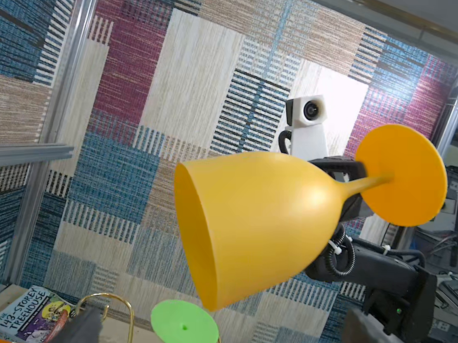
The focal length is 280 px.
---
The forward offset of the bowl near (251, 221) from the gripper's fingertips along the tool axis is 5.3 cm.
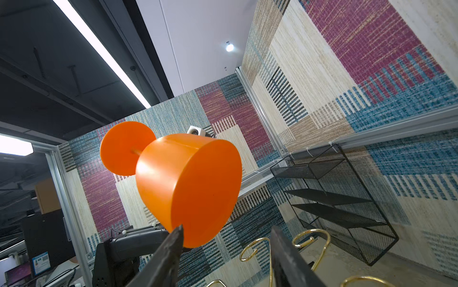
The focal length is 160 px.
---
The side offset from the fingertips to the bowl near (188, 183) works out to 2.4 cm left.
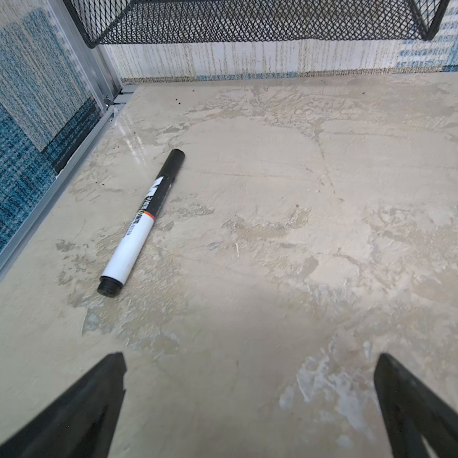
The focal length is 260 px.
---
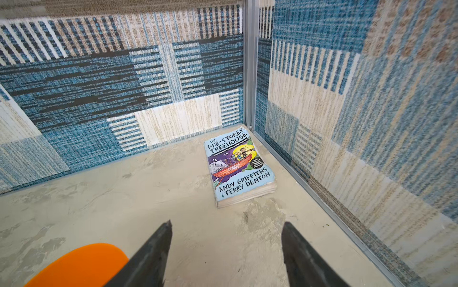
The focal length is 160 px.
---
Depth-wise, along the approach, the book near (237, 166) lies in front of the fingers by 25.0 cm.
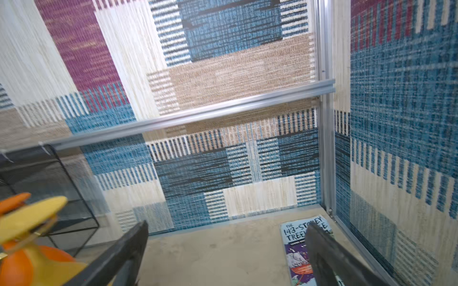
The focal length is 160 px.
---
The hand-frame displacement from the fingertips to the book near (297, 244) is 18.7 cm right, 32.5 cm down and 19.5 cm forward.
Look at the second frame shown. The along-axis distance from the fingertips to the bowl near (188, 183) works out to 2.6 cm.
